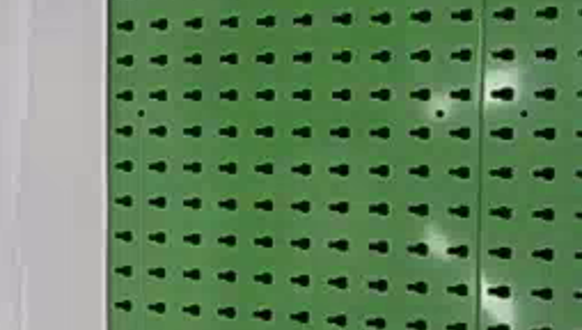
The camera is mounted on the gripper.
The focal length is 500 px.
How far are the surface at column 230, row 81 and the surface at column 150, row 10 from each other?
Answer: 15.2cm
How far are the surface at column 134, row 40 and the surface at column 163, row 122 from each other?
Answer: 12.4cm
How far are the surface at column 454, row 88 and the surface at column 223, row 207 from each other?
Answer: 32.8cm
Find the distance between the surface at column 134, row 40 and the camera.
Answer: 66.1cm
Looking at this photo, what's the depth of the surface at column 532, row 255?
Answer: 64.3cm
Are the camera and the surface at column 223, row 207 separated by more than 200cm? Yes or no?
Answer: No
depth from camera for the surface at column 230, row 81
Answer: 65.9cm
